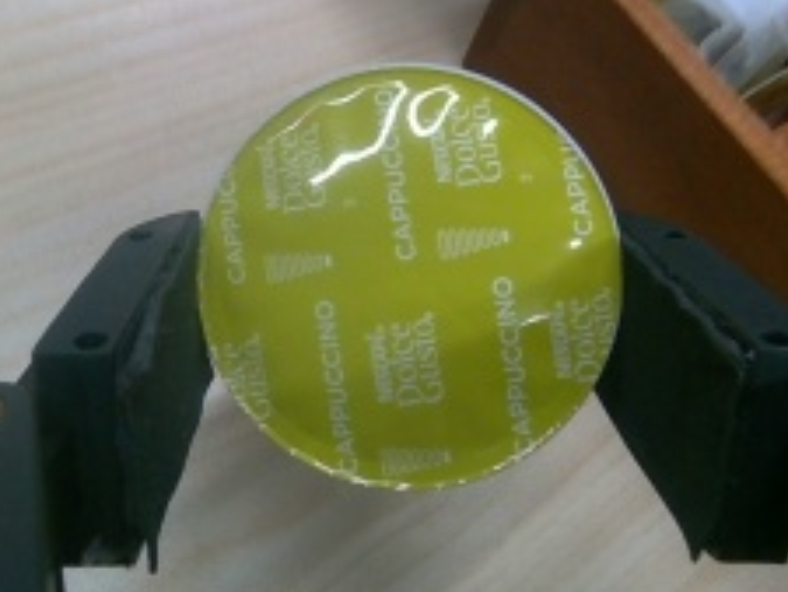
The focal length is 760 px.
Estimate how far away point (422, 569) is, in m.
0.139
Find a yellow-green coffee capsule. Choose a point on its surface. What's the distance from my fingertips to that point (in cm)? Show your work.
Where the fingertips would meet: pixel (390, 271), depth ≈ 11.4 cm
Yellow-green coffee capsule: pixel (411, 271), depth ≈ 8.8 cm
Ahead = object depth - fingertip depth = 8.8 - 11.4 = -2.6 cm
Right of the fingertips ≈ 0.0 cm
Down from the fingertips ≈ -0.2 cm
Total distance = √(ahead² + right² + down²) = √((-2.6)² + 0.0² + (-0.2)²) = 2.6 cm
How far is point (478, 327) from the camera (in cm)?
8.7
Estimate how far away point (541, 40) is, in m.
0.164
